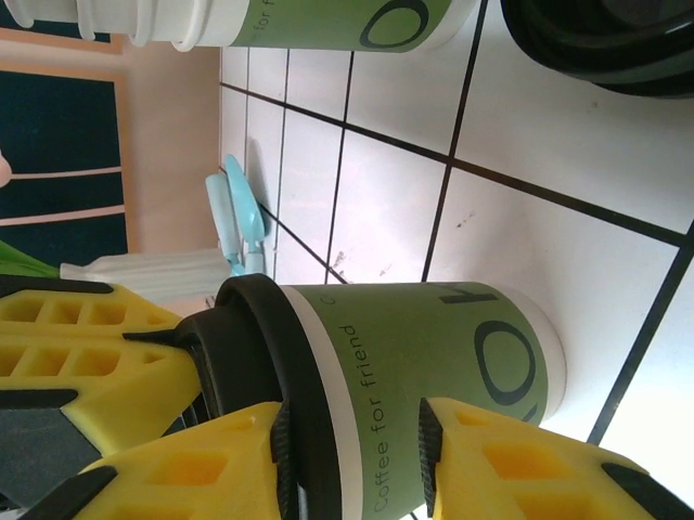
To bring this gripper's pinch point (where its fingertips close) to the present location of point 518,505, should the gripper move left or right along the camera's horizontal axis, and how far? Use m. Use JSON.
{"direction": "right", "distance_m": 0.020}

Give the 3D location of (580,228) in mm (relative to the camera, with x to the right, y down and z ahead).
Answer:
(80, -12, 145)

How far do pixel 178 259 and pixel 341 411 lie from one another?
44.5 centimetres

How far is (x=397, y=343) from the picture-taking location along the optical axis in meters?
0.118

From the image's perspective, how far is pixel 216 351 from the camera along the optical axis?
0.104m

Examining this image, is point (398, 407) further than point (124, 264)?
No

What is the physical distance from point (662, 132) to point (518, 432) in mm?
102

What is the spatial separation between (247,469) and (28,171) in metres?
0.606

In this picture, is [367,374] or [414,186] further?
[414,186]

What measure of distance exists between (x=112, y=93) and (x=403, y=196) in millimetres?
470

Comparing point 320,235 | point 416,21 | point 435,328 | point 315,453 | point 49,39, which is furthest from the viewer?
point 49,39

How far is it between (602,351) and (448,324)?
57 millimetres

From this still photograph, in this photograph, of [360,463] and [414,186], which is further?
[414,186]

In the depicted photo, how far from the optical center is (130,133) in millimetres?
551

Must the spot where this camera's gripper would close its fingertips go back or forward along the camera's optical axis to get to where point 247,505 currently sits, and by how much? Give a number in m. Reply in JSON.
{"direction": "back", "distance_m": 0.033}

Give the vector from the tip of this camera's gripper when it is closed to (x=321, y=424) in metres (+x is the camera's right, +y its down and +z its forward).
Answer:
(-0.008, 0.002, 0.003)

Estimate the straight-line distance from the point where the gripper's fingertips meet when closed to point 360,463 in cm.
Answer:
1.5

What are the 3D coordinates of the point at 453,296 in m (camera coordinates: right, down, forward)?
(0.037, 0.011, 0.147)

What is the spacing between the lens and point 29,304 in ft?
0.437

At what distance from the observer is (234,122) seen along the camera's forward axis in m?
0.471

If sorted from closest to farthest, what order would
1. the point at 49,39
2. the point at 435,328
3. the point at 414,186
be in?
the point at 435,328 < the point at 414,186 < the point at 49,39

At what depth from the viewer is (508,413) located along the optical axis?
134mm

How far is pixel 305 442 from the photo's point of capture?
95 millimetres

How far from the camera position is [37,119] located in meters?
0.501

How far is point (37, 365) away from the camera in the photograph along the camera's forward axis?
11.7 cm

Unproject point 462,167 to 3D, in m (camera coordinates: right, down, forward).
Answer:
(0.051, -0.043, 0.189)

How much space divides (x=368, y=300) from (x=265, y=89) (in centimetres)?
31.5
